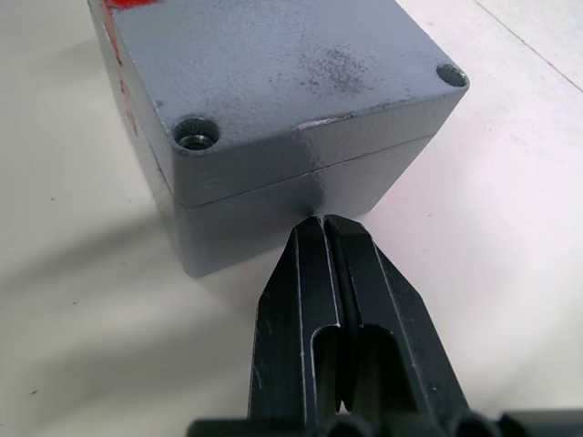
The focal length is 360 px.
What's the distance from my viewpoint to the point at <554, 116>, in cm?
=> approx. 17.9 centimetres
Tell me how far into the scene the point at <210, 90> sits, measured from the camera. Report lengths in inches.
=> approx. 2.5 inches
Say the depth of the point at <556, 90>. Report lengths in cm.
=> approx. 19.3 centimetres
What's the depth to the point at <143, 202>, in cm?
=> approx. 11.2 centimetres
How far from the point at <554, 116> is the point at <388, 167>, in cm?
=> approx. 14.2 centimetres
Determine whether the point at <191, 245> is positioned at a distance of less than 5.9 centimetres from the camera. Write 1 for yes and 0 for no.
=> 0
